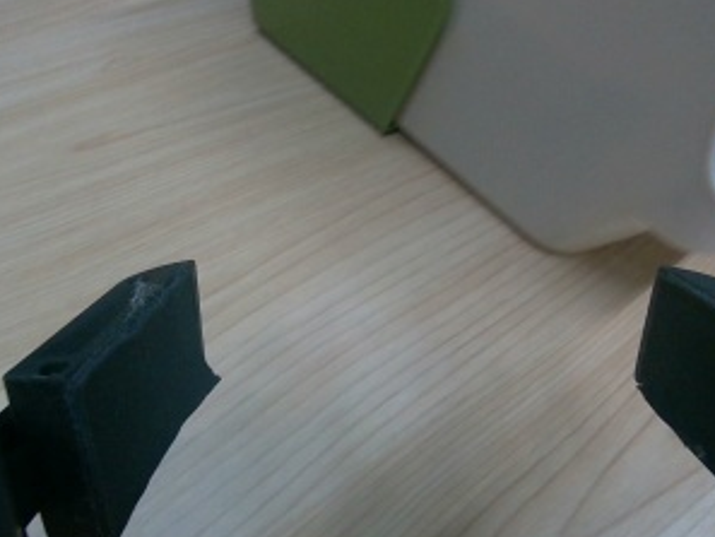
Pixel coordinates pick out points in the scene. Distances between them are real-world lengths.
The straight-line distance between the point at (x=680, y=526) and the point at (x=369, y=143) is 17.3 centimeters.
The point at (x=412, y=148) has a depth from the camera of 22.6 centimeters.
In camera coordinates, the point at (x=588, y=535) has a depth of 13.0 centimeters.
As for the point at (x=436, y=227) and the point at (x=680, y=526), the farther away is the point at (x=436, y=227).
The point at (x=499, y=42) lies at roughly 15.7 centimeters from the camera.
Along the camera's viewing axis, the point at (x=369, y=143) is 22.7 centimeters out.
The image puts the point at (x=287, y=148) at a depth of 22.6 centimeters.
